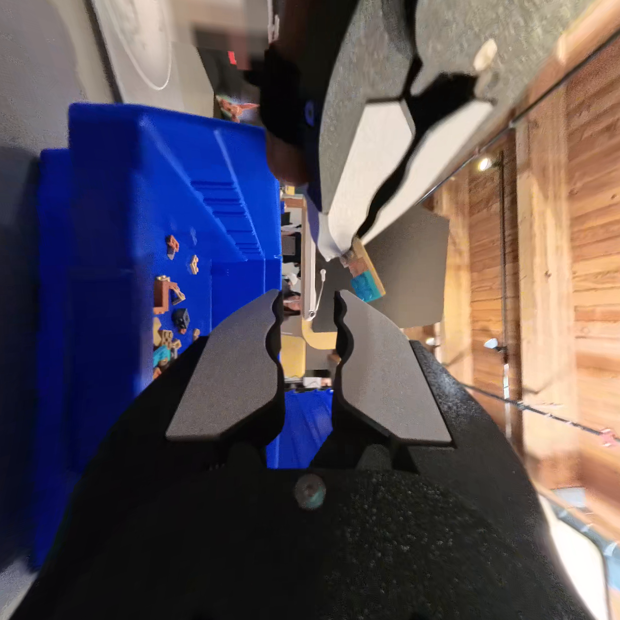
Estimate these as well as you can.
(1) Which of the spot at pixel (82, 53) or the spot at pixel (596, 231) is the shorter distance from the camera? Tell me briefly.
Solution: I'd say the spot at pixel (82, 53).
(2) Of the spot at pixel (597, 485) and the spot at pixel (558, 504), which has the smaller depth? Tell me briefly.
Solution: The spot at pixel (558, 504), by the look of it.
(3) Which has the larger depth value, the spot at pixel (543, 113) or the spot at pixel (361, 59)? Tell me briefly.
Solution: the spot at pixel (543, 113)
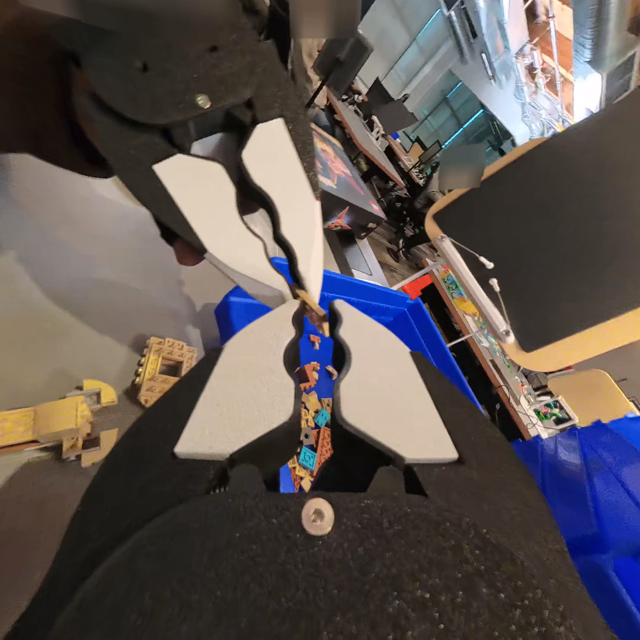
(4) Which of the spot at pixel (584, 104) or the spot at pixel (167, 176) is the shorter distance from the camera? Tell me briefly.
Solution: I'd say the spot at pixel (167, 176).
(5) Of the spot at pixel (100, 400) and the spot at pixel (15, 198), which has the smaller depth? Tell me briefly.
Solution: The spot at pixel (100, 400), by the look of it.
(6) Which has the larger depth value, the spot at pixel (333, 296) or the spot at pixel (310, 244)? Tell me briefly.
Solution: the spot at pixel (333, 296)
